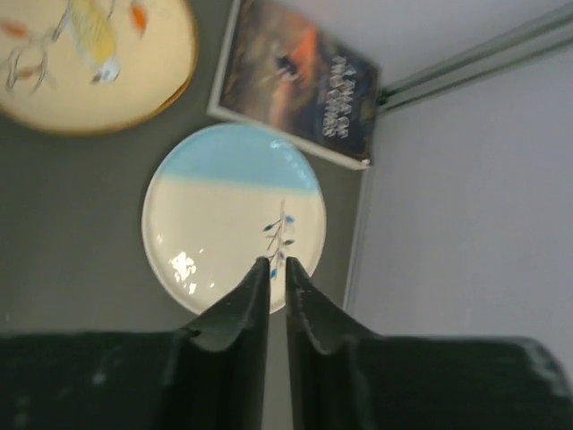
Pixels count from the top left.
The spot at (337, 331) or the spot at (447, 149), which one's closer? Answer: The spot at (337, 331)
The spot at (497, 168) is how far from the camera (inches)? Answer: ~15.0 inches
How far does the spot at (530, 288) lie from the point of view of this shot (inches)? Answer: ~13.0 inches
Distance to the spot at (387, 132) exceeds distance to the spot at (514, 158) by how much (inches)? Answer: ~6.6 inches
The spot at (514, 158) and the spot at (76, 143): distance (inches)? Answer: ~17.0 inches
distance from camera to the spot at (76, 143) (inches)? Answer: ~12.1 inches
